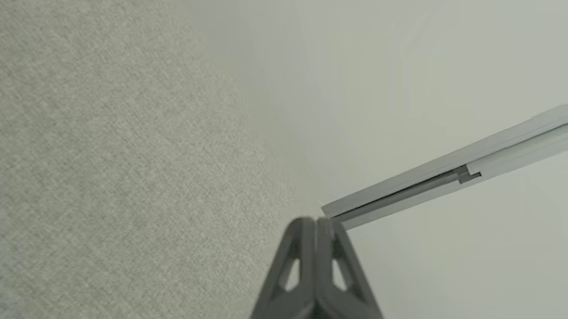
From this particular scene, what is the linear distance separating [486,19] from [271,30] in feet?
0.983

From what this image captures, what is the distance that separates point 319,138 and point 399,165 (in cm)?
13.5

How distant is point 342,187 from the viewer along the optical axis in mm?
757

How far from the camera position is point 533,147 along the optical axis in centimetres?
65.6

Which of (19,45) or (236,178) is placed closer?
(19,45)

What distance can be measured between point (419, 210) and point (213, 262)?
0.555m

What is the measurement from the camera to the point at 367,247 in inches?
31.44

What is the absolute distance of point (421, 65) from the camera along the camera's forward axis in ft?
2.130

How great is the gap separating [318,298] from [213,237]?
19.7 centimetres

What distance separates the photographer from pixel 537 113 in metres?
0.635

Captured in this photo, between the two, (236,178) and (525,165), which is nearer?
(236,178)

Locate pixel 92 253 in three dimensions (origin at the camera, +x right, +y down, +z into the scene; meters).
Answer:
(-0.080, 0.040, 0.196)

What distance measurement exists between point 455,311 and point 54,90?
30.97 inches

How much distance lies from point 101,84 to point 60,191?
73mm

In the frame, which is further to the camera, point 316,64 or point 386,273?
point 386,273

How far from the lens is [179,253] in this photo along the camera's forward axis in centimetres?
23.8

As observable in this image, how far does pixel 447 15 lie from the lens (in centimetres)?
61.5

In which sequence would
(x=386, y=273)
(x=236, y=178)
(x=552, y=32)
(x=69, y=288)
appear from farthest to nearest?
(x=386, y=273)
(x=552, y=32)
(x=236, y=178)
(x=69, y=288)

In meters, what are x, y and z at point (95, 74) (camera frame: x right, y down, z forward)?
(-0.098, -0.044, 0.250)

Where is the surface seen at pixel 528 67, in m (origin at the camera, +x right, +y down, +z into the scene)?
(0.340, -0.130, 0.615)

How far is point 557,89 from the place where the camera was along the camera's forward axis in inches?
24.26

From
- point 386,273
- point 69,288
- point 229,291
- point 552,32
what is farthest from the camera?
point 386,273

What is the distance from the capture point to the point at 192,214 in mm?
261
